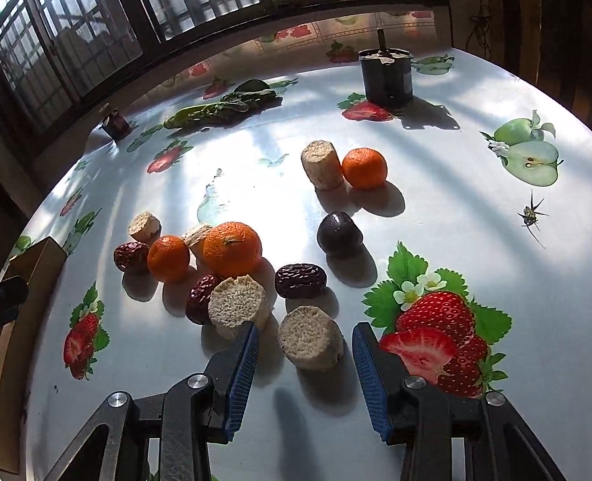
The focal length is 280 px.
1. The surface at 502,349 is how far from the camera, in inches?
3.9 inches.
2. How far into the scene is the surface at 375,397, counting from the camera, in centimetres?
7.5 centimetres.
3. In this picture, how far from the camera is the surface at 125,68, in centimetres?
109.2 centimetres.
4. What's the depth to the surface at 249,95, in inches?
13.8 inches.
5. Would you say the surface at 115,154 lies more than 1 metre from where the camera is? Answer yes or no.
No.
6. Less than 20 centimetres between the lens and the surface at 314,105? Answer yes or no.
No.
